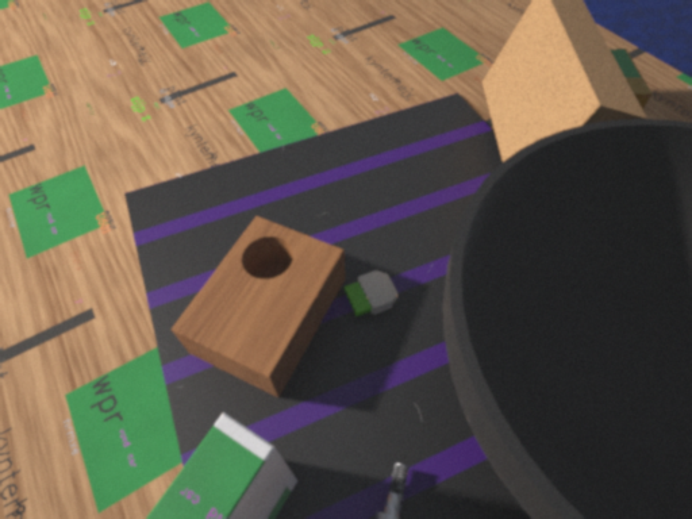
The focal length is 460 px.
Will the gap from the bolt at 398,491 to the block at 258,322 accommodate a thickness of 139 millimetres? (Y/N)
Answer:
N
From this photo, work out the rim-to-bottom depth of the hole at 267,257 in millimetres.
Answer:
approximately 31 millimetres
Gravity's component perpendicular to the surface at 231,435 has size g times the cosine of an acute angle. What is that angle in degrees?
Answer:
approximately 0 deg
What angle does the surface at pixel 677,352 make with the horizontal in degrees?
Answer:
approximately 0 deg
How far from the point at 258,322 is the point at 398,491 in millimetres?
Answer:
approximately 110 millimetres
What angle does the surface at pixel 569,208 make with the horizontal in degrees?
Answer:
approximately 58 deg
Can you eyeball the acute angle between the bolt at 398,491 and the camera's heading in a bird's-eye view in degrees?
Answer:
approximately 18 deg
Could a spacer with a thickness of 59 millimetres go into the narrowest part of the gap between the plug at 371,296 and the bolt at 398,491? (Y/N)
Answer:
Y
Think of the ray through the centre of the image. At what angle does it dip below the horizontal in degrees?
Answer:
approximately 56 deg
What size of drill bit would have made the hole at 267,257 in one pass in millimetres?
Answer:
approximately 31 millimetres
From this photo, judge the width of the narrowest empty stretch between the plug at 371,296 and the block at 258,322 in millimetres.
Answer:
approximately 4 millimetres
